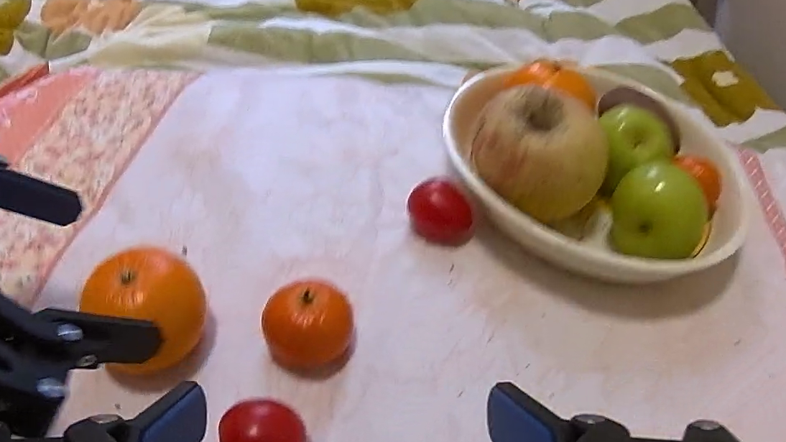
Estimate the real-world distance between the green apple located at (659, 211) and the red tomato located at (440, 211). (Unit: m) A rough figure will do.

0.11 m

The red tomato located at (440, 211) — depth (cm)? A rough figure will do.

About 27 cm from the camera.

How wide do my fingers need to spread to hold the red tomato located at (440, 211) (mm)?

roughly 34 mm

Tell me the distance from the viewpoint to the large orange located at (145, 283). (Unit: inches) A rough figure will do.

Around 9 in.

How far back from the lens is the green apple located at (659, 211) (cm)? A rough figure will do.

I'd say 23 cm.

